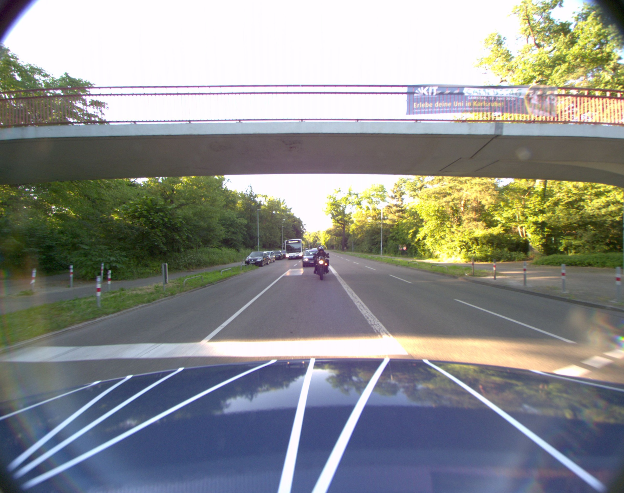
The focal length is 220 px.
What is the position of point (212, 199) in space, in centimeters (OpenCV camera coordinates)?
(-848, -416, 1853)

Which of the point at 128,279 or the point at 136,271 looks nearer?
the point at 128,279

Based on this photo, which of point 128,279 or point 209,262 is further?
point 209,262

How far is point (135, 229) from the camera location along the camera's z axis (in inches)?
506

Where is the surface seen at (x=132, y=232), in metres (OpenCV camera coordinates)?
(-10.11, -0.93, 12.26)

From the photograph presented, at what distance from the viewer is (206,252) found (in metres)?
24.3

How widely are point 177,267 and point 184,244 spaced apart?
174 centimetres

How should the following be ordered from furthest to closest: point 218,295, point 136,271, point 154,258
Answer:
point 154,258
point 136,271
point 218,295

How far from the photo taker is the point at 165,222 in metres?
13.6

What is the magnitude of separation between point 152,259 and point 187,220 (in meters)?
3.90

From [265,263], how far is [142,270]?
10.8 m

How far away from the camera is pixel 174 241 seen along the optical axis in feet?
47.5

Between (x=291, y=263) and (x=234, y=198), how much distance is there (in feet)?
96.2

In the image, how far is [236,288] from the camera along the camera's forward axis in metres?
9.81

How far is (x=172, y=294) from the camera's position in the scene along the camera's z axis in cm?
827

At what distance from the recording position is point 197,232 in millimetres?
16447

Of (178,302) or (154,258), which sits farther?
(154,258)

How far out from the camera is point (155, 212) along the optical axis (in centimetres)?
1448

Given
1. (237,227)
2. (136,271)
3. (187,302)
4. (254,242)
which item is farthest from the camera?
(254,242)

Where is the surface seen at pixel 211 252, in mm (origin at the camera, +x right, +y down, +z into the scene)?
(-11145, 360, 24074)

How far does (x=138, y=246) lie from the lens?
12.7 meters

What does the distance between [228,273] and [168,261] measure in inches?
151

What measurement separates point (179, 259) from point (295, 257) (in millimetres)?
18581
